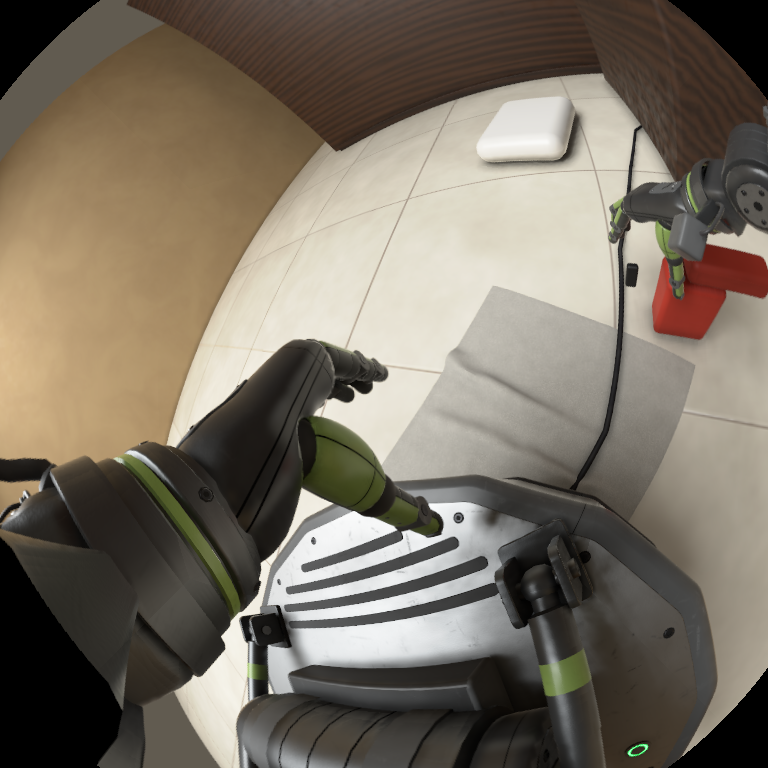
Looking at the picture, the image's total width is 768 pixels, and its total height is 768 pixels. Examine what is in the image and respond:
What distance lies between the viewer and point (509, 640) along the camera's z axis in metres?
0.13

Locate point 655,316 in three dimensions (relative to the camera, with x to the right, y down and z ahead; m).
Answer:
(0.418, -0.104, 0.294)

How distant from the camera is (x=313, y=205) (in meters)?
1.36

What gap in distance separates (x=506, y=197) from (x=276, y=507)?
0.80 meters

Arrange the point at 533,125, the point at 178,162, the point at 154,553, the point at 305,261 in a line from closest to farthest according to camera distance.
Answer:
the point at 154,553, the point at 533,125, the point at 305,261, the point at 178,162

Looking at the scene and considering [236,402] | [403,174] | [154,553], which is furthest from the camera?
[403,174]

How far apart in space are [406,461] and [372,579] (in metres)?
0.32

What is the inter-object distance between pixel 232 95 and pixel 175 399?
8.792 ft

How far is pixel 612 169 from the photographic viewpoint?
16.05 inches

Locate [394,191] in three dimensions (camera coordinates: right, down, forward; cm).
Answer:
(3.9, -71.1, 89.9)

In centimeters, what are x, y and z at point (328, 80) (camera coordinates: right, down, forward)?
(-34.4, -188.2, 104.2)

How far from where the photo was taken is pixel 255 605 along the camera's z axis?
0.62m

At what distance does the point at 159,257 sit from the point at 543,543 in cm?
232.1

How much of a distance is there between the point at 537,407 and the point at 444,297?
1.037 feet

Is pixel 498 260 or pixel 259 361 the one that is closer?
pixel 498 260

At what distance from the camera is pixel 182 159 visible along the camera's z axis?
4.297 feet

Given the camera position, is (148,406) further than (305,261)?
Yes

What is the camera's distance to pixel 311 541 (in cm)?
26.5

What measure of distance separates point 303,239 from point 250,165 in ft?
4.78

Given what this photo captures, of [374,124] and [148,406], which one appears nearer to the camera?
[374,124]

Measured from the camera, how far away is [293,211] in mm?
1558

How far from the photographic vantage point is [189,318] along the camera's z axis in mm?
1709

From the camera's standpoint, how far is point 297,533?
0.28 metres
